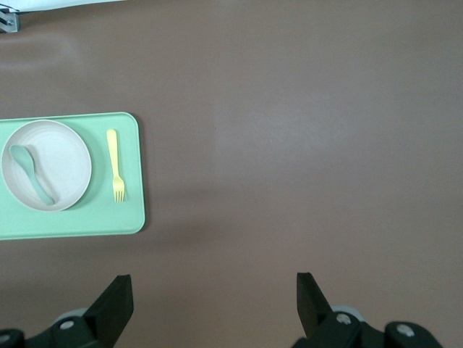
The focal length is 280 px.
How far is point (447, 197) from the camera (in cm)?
59.4
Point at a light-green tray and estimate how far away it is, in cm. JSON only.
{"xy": [95, 215], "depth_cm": 62.0}
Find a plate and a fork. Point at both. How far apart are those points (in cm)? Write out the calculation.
Plate: at (60, 154), depth ≈ 61.2 cm
Fork: at (111, 135), depth ≈ 60.6 cm
Offset across the image ≈ 12.3 cm
Depth offset = 61.2 - 60.6 = 0.6 cm
Straight-line distance = √(offset across the image² + depth offset²) = √(12.3² + 0.6²) = 12.3 cm
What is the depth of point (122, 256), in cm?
62.9
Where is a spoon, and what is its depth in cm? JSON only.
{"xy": [19, 154], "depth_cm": 59.9}
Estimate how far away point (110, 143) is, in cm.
60.7
